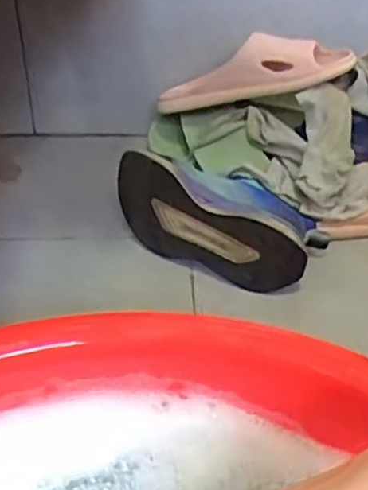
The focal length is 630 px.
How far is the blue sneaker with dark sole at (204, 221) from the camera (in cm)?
70.6
